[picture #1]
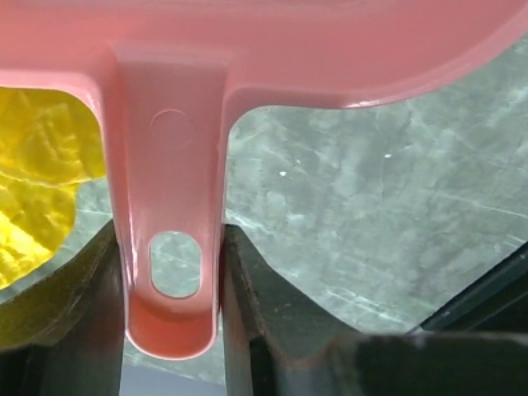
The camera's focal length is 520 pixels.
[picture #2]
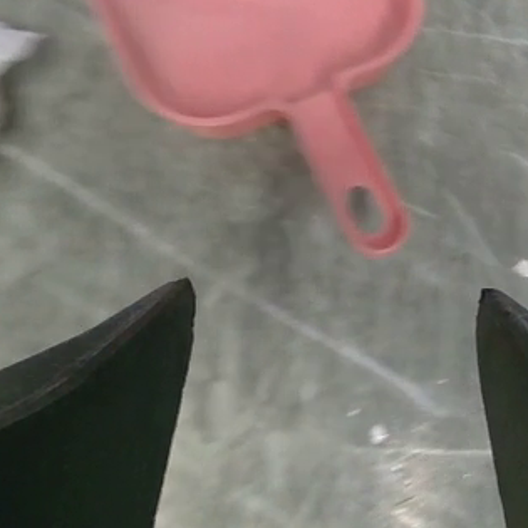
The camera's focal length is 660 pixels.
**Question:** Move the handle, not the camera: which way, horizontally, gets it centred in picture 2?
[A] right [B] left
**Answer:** B

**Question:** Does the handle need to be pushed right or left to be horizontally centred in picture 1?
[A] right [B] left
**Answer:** A

